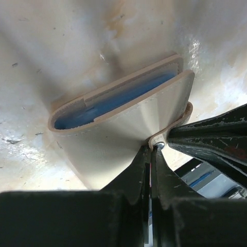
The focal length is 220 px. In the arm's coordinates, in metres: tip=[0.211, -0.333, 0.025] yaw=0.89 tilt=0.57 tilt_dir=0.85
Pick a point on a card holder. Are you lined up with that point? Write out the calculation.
Card holder: pixel (128, 110)
Going straight down, the gripper lands at: (136, 134)
Error right in the picture ≈ -0.012 m
Error up in the picture ≈ 0.050 m
Picture right, in the arm's axes = (cos(yaw), sin(yaw)) = (cos(0.89), sin(0.89)) = (0.629, 0.777)
Picture up, in the arm's axes = (-sin(yaw), cos(yaw)) = (-0.777, 0.629)
Move = error right × picture right + error up × picture up = -0.012 × (0.629, 0.777) + 0.050 × (-0.777, 0.629) = (-0.046, 0.022) m
Goal = tip + move = (0.211, -0.333) + (-0.046, 0.022) = (0.165, -0.311) m
Length of the move = √((-0.046)² + 0.022²) = 0.051 m
Lined up (within 0.02 m)? 0.051 ≥ 0.02, so no
